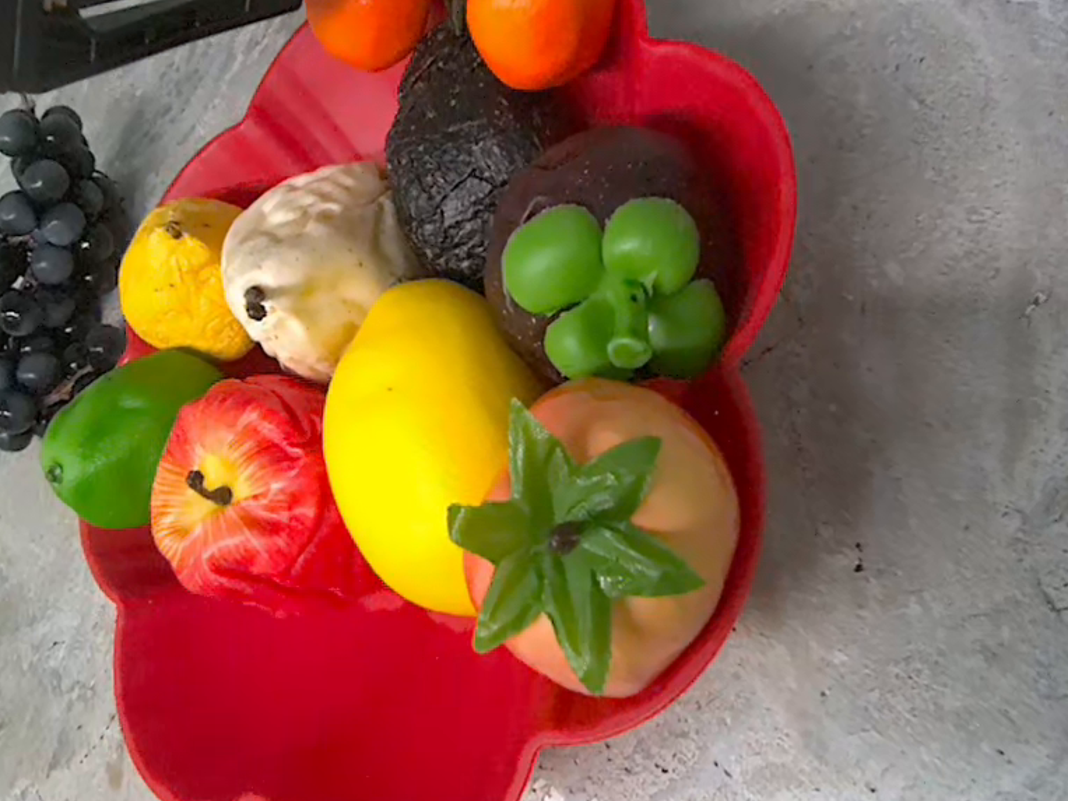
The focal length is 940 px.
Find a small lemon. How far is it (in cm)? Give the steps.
Pixel: (169, 271)
Endpoints: (175, 202), (187, 346)
Size in the image = √((187 − 175)² + (346 − 202)²) = 144 px
Actual size ≈ 4.7 cm
Depth = focal length × actual size / size in the image = 940 × 4.7 / 144 = 30.7 cm
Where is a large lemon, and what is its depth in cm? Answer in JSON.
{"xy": [431, 382], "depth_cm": 24.0}
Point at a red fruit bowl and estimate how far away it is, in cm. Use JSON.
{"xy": [319, 713], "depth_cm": 27.7}
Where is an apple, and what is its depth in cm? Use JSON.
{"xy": [253, 538], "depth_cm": 26.3}
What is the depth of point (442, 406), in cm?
23.8
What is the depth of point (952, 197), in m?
0.236
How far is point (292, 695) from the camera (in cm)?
28.4
